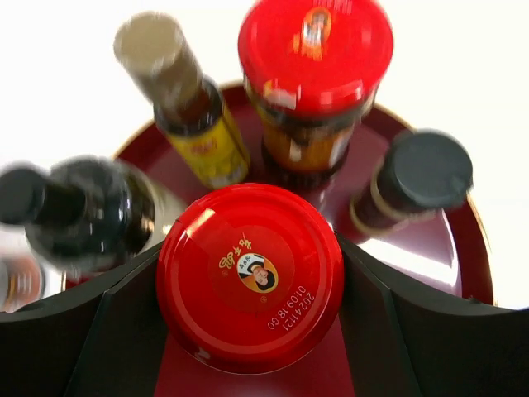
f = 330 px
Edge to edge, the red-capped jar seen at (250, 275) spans 6.4 cm.
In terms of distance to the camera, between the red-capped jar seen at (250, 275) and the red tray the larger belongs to the red tray.
